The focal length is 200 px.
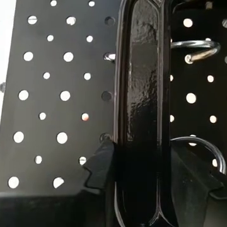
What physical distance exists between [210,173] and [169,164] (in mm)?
28

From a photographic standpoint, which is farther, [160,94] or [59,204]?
[160,94]

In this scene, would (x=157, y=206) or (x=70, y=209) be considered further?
(x=157, y=206)

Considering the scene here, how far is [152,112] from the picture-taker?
10.0 cm

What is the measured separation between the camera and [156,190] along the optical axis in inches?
3.68

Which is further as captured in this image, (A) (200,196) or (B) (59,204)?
(A) (200,196)

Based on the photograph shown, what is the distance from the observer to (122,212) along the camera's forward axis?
9.9cm

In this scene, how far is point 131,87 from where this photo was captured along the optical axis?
0.103 metres

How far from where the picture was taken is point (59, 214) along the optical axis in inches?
1.42

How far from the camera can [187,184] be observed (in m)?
0.071

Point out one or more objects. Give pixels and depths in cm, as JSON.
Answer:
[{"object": "black C-clamp", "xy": [142, 75], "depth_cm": 10.3}]

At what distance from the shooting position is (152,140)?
9.7cm

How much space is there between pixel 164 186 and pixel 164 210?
11 millimetres

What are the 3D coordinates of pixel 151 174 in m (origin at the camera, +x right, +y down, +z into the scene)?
(0.018, 0.029, 0.094)

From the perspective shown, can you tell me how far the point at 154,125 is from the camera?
0.323 feet

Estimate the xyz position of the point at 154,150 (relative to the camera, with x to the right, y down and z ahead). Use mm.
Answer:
(20, 18, 96)
